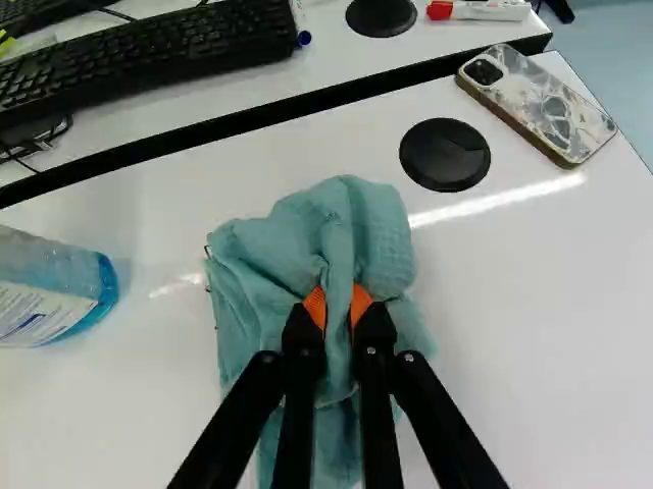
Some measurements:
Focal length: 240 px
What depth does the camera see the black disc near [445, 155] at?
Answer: 9.7 inches
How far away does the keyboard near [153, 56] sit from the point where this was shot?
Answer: 10.6 inches
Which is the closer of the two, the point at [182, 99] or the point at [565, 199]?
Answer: the point at [565, 199]
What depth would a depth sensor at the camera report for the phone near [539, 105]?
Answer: 9.8 inches
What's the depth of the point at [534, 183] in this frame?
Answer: 9.3 inches
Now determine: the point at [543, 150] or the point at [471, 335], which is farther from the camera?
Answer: the point at [543, 150]
